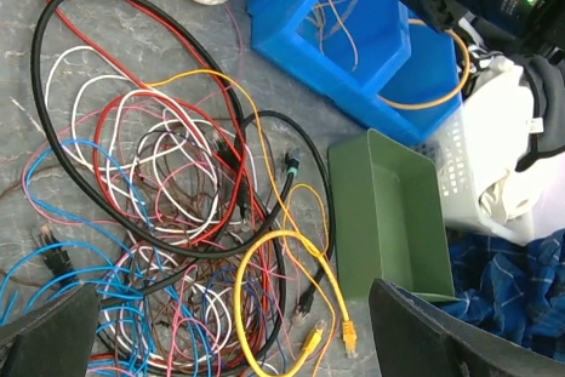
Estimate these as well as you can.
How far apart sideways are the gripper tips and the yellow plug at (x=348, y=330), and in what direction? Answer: right: 12.5 cm
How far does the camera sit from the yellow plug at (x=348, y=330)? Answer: 53.0 cm
